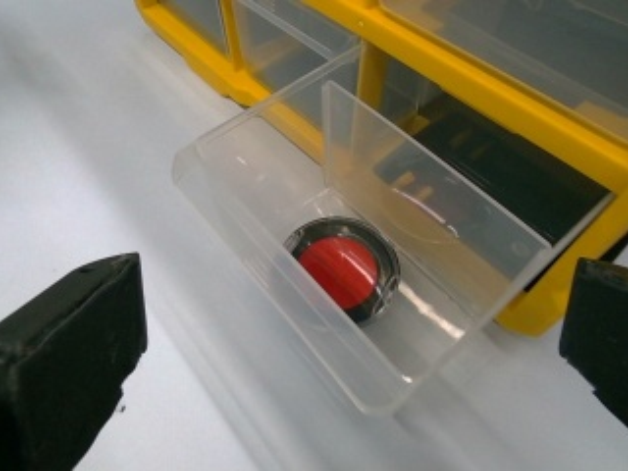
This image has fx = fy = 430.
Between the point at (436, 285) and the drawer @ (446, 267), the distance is 2.6 cm.
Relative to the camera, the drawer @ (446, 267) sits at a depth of 20.8 cm.
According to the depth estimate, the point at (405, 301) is 23.0 cm from the camera.
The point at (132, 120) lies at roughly 31.5 cm from the camera.
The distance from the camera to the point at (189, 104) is 32.4 cm.
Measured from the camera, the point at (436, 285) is 23.2 cm away.
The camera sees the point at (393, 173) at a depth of 18.9 cm.
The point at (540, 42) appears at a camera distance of 13.5 cm.
